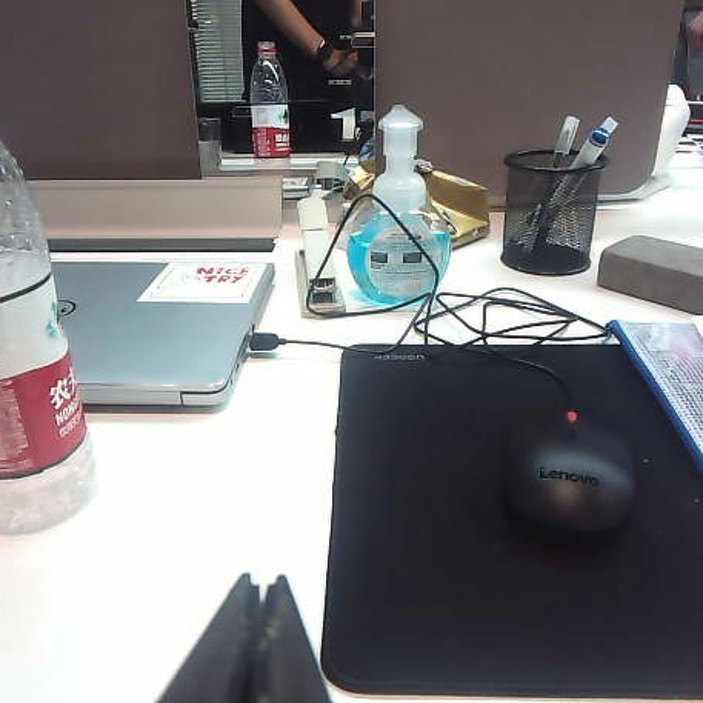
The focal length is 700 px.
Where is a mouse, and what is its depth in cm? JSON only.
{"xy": [568, 477], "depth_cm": 33.4}
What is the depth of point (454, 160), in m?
0.794
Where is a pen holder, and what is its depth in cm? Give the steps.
Pixel: (553, 213)
Endpoints: (550, 275), (555, 166)
Span in pixels = √((555 - 550)² + (275 - 166)²) = 109 px
True span ≈ 10.0 cm
Distance from the camera = focal length · true span / span in pixels = 700 · 10.0 / 109 = 64.2 cm
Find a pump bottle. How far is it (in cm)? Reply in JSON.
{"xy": [399, 242], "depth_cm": 56.8}
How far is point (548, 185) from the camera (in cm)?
61.9
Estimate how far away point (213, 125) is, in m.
0.794
